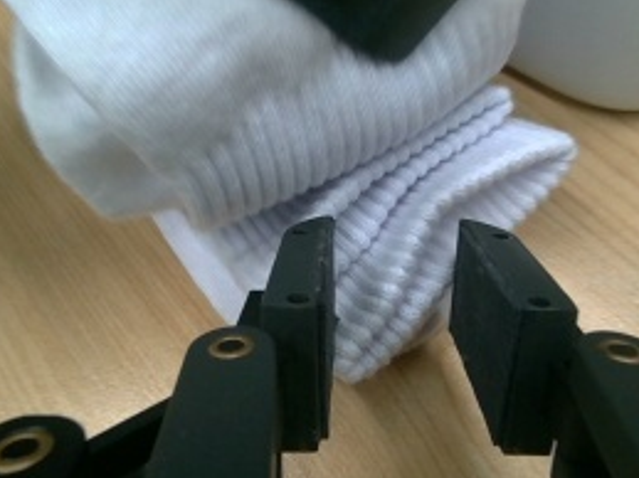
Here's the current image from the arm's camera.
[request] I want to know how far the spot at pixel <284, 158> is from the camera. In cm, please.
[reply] About 10.1 centimetres.
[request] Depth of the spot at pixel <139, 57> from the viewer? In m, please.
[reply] About 0.085 metres.
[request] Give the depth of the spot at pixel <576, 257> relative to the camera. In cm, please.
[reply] About 12.6 centimetres.
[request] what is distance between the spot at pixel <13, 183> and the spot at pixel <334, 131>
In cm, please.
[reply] About 11.6 centimetres.
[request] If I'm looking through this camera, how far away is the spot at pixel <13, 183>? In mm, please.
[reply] About 168 millimetres.
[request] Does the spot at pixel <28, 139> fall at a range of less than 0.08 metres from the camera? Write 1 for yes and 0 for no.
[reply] 0
